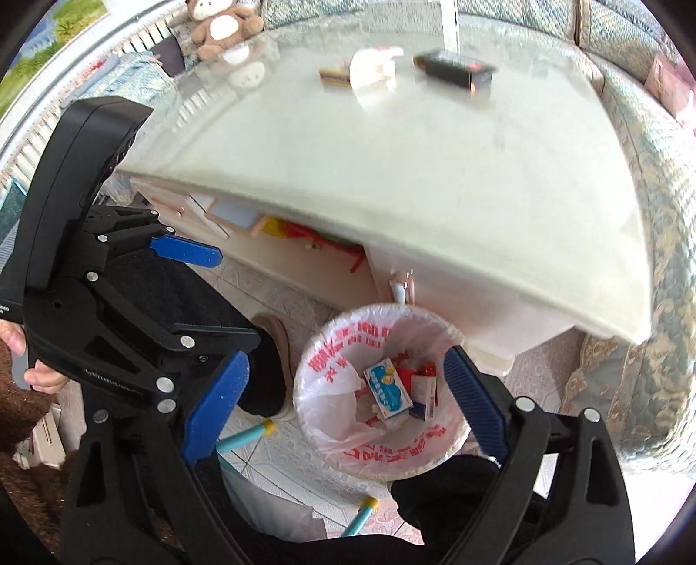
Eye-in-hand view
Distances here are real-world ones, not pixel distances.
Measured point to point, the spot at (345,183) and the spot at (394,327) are 0.254 m apart.
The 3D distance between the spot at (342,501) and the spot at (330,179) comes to 0.640 m.
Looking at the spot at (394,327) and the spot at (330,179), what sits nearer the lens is the spot at (330,179).
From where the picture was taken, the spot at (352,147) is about 0.218 m away.
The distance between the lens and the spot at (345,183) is 0.200 m.
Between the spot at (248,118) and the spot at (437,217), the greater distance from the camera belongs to the spot at (248,118).
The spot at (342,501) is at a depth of 0.455 m.
